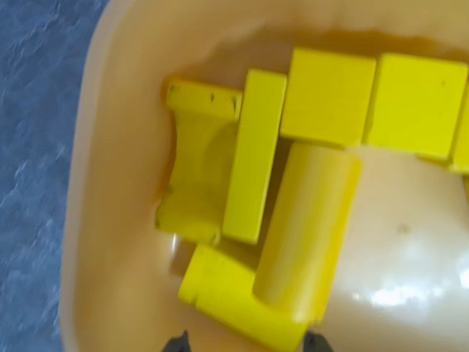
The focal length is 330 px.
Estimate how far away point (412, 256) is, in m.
0.15
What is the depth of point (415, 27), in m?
0.11
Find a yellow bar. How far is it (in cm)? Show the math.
Pixel: (265, 86)
Endpoints: (240, 240), (268, 71)
Span in the image = sqrt((268 - 240)^2 + (240 - 71)^2) = 171 px
True span ≈ 6.2 cm
Distance = focal length * true span / span in the image = 330 * 6.2 / 171 = 12.0 cm
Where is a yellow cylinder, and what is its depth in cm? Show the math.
Pixel: (294, 278)
Endpoints: (285, 314), (327, 148)
Span in the image = sqrt((327 - 285)^2 + (314 - 148)^2) = 171 px
True span ≈ 6.1 cm
Distance = focal length * true span / span in the image = 330 * 6.1 / 171 = 11.8 cm
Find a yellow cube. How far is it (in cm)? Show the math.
Pixel: (329, 84)
Endpoints: (286, 91), (368, 104)
Span in the image = sqrt((368 - 286)^2 + (104 - 91)^2) = 83 px
True span ≈ 2.9 cm
Distance = focal length * true span / span in the image = 330 * 2.9 / 83 = 11.5 cm
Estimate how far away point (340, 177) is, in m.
0.12
